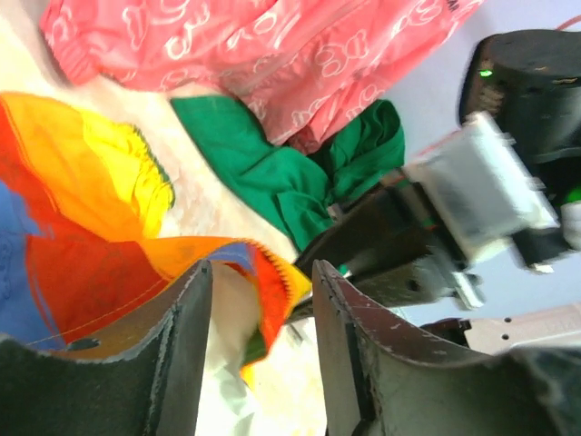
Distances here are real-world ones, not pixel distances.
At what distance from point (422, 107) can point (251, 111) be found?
0.286m

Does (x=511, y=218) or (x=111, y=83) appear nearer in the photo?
(x=511, y=218)

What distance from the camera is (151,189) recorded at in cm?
32.1

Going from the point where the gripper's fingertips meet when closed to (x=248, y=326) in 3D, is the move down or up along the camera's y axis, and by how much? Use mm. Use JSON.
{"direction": "down", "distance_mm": 41}

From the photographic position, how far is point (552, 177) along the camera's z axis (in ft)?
0.810

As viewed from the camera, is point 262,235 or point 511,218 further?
point 262,235

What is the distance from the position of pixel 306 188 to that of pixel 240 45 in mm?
262

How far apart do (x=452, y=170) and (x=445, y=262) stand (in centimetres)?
6.1

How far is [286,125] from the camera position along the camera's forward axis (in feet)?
1.914

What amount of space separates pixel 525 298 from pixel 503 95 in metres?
0.654

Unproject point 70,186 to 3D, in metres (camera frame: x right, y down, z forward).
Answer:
(-0.157, -0.022, 0.268)

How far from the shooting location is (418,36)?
543 millimetres

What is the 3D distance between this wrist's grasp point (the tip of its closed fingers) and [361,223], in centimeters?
7.8

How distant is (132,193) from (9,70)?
4.92 inches

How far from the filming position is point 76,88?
32.2 cm

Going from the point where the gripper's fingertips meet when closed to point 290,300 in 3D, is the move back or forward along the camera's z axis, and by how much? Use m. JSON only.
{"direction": "forward", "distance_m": 0.065}

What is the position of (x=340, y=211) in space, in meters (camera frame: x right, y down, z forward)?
(0.035, -0.005, 0.279)

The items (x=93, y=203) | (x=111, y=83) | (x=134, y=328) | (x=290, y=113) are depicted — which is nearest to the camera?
(x=134, y=328)

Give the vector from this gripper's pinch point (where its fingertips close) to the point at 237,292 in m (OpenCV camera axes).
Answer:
(-0.017, 0.021, 0.059)

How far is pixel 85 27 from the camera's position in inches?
11.55

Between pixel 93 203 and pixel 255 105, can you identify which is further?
pixel 255 105

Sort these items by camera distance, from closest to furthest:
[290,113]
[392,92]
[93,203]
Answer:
[93,203] → [290,113] → [392,92]

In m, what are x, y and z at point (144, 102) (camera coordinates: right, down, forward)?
(-0.152, -0.120, 0.397)

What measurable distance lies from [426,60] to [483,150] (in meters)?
0.562

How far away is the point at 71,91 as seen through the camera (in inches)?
12.41

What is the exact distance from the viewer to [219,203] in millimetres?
435

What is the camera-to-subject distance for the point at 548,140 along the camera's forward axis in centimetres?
21.5
